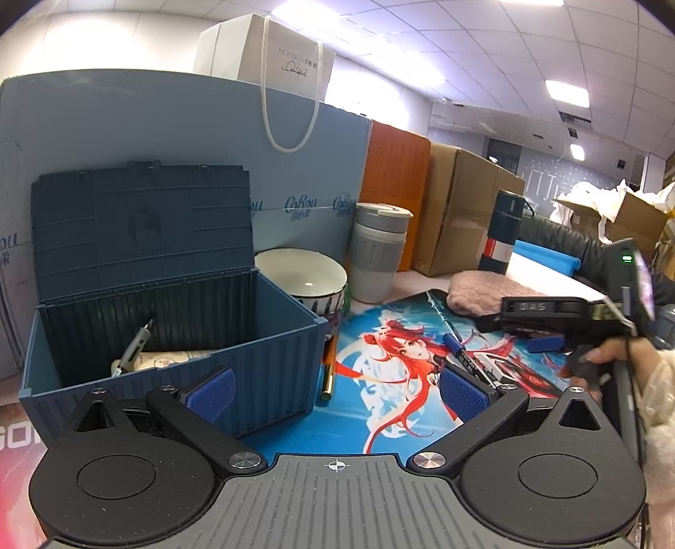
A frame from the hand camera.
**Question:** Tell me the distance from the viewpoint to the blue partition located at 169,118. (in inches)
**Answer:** 8.6

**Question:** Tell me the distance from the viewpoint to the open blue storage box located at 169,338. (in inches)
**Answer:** 10.1

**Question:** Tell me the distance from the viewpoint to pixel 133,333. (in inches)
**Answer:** 9.0

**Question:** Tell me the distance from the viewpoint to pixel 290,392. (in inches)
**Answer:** 9.3

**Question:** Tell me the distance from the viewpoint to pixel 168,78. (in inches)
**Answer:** 7.8

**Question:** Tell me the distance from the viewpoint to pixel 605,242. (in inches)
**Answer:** 47.7

